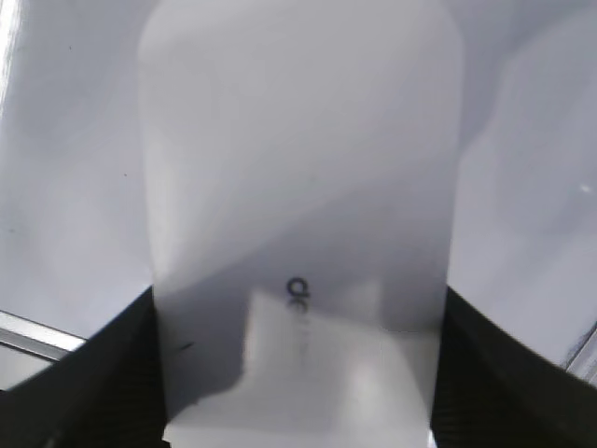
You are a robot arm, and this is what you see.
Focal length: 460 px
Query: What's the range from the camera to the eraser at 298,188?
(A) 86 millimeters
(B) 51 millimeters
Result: A
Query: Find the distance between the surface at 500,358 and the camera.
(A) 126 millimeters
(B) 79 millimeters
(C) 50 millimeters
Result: B
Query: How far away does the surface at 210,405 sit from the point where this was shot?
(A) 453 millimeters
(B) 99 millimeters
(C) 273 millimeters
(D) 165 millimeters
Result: B
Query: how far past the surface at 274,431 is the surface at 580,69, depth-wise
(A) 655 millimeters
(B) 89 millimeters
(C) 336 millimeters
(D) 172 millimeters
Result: B
